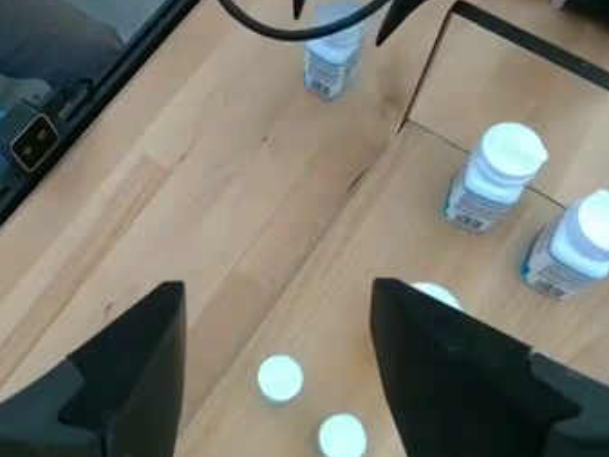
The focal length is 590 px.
Q: How much farther away does the spot at column 205, row 82 sit than the spot at column 521, row 35? Round it.
A: 0.18 m
Q: How far away from the viewer does the spot at column 315, row 400 sit? Round it.
A: 0.40 m
Q: Let me know the depth of the spot at column 252, row 228. Round it.
A: 0.49 m
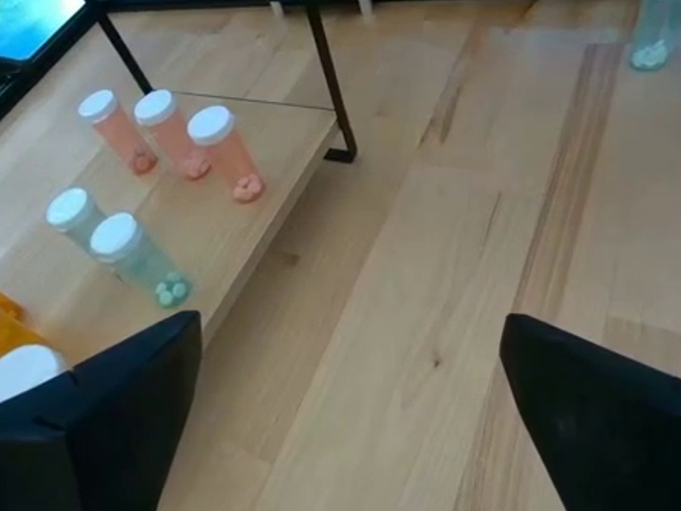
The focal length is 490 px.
Q: How much farther away does the spot at column 298, row 90 sit than the spot at column 443, row 183? Round it.
A: 0.10 m
Q: How far away from the viewer does the spot at column 161, row 155 sit? Round it.
A: 0.37 m
Q: Let me know the depth of the spot at column 651, row 35. Round it.
A: 0.34 m
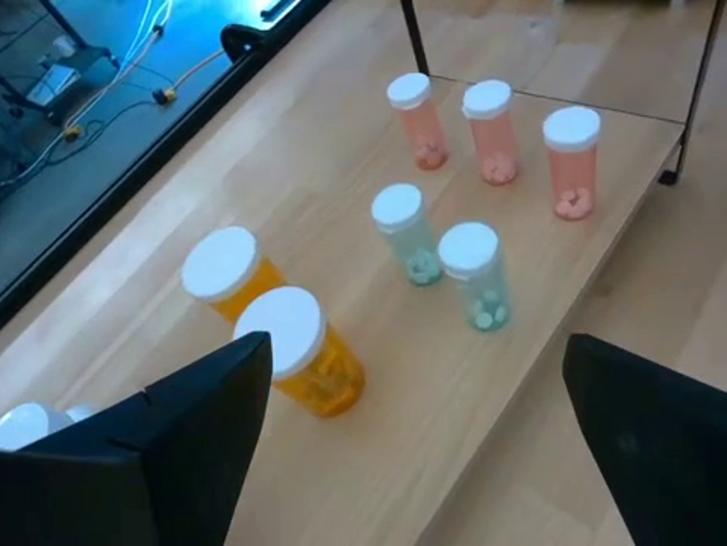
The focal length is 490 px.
Q: How much farther away does the spot at column 682, row 217 sit than the spot at column 589, row 524? Round it.
A: 0.07 m
Q: How far away from the viewer does the spot at column 9, row 175 sit? Round it.
A: 2.69 m
Q: Let me know the depth of the spot at column 502, row 370. Round it.
A: 0.24 m
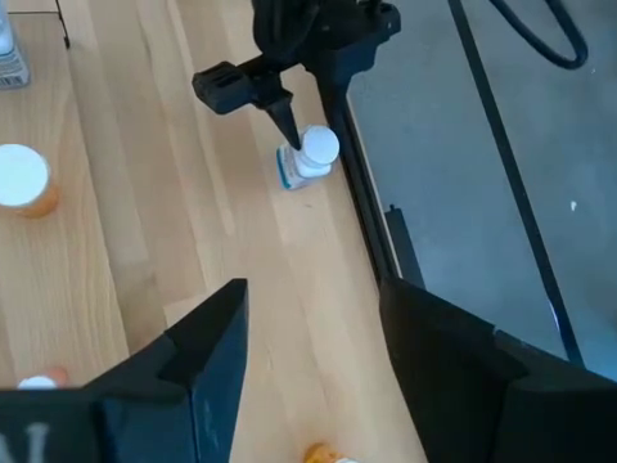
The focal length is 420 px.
Q: How much farther away does the spot at column 359, row 284 sit than the spot at column 162, row 300? Round it.
A: 0.08 m
Q: How far away from the viewer does the spot at column 593, row 154 sit? Round it.
A: 1.96 m
Q: Let me know the depth of the spot at column 356, row 198. Round it.
A: 0.50 m
